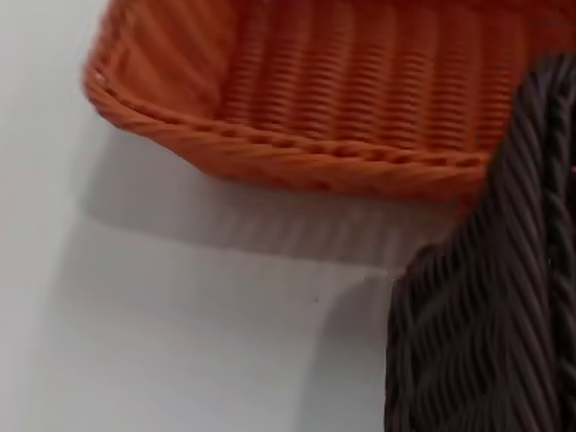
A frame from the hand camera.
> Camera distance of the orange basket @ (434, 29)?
52.0 cm.
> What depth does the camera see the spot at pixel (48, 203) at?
49.4 cm.
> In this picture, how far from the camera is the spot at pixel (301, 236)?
46.3 cm.
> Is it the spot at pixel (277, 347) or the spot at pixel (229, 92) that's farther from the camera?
The spot at pixel (229, 92).
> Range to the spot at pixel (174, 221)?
47.7 cm.
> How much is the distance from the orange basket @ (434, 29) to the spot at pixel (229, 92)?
12.8 cm.
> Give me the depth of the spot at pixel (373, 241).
45.5 cm.
